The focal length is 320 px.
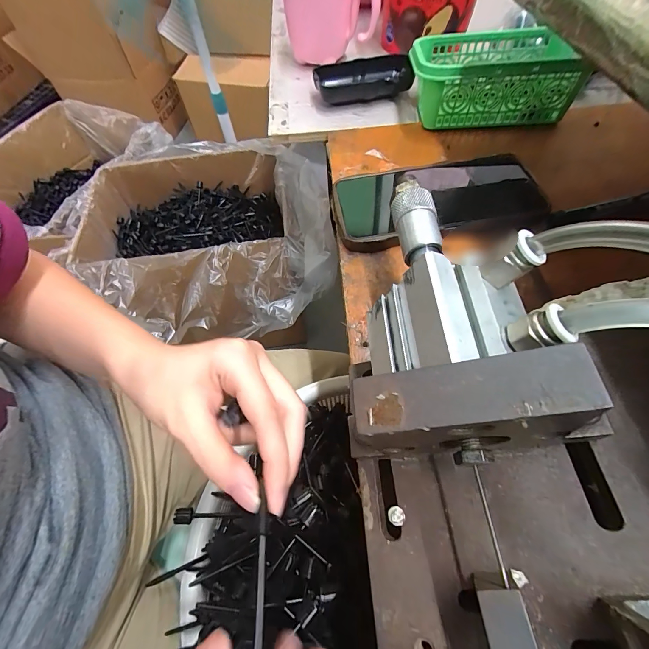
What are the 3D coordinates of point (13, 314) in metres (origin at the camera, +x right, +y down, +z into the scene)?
(-0.230, -0.007, 0.241)

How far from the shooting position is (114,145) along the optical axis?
98.5 cm

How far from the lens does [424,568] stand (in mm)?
140

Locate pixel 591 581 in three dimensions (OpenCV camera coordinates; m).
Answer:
(0.099, 0.095, 0.120)

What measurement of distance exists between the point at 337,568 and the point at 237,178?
0.832 meters

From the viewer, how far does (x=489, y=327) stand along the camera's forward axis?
0.120 m

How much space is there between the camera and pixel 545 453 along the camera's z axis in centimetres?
14.2

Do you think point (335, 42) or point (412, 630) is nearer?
point (412, 630)

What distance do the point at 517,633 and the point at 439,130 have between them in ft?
1.238

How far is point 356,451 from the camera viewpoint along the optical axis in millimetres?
154

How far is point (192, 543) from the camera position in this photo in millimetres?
319

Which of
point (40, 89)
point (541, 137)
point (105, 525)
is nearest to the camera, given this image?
point (105, 525)

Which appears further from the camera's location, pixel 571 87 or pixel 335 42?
pixel 335 42

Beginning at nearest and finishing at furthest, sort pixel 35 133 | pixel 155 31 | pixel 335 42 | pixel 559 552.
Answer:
1. pixel 559 552
2. pixel 335 42
3. pixel 35 133
4. pixel 155 31

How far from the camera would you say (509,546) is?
0.437ft

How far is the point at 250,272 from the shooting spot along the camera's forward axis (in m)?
0.651

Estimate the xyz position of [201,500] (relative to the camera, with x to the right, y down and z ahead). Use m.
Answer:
(-0.127, 0.181, 0.335)

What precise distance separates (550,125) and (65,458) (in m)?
0.519

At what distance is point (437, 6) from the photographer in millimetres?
362

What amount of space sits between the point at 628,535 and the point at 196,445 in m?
0.185

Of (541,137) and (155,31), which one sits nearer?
(541,137)

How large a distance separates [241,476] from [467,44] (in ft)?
1.449

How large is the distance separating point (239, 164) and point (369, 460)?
0.815 m
